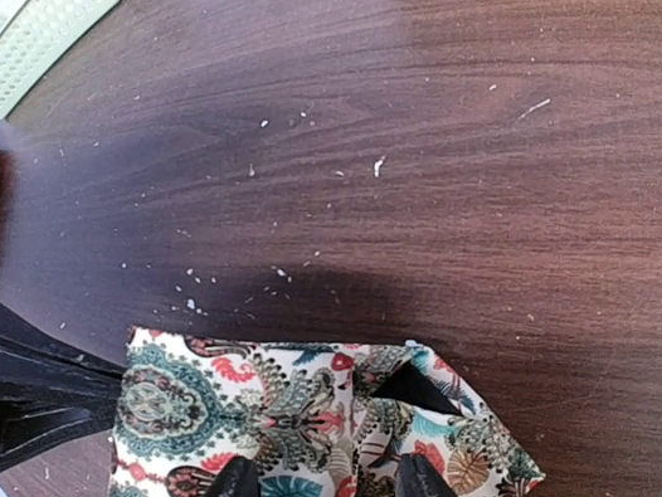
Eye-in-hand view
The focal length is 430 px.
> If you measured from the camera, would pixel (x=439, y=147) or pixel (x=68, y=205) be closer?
Pixel (x=439, y=147)
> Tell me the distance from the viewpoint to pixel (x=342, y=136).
6.8 inches
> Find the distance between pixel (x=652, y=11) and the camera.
4.8 inches
